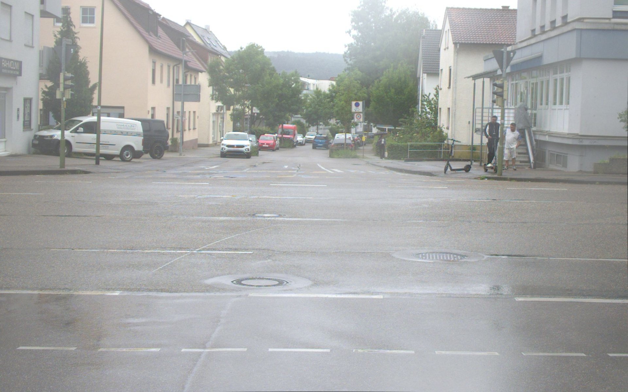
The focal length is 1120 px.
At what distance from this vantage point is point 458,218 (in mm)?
21416

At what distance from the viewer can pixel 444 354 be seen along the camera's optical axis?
9.40m

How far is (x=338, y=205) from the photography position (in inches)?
922

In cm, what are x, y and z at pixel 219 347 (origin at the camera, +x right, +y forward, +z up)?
(-80, 965, -133)

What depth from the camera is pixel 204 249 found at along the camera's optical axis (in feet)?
54.7

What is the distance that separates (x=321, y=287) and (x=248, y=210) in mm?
8918

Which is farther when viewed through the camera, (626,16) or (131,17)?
(131,17)

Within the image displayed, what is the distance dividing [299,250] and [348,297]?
387 cm

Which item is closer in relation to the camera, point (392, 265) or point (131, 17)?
point (392, 265)

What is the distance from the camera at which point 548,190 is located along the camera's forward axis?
27.6 m

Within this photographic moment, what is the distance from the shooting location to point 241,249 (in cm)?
1688

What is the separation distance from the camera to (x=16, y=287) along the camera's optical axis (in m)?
13.3

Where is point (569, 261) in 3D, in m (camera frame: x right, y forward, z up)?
(3.66, 15.93, -0.99)

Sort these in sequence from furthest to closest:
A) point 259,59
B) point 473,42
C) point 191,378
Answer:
point 259,59, point 473,42, point 191,378

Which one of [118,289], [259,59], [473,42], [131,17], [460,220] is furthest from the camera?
[259,59]

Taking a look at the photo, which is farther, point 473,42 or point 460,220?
point 473,42

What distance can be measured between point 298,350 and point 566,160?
3393 cm

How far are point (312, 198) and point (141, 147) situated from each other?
2459 cm

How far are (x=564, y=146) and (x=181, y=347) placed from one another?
34.0 meters

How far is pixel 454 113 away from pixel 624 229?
58.9 meters

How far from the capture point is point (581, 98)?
39083 mm

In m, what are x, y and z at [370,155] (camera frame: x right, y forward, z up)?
(4.02, 77.67, 2.54)

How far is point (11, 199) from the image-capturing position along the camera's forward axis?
23.6 meters
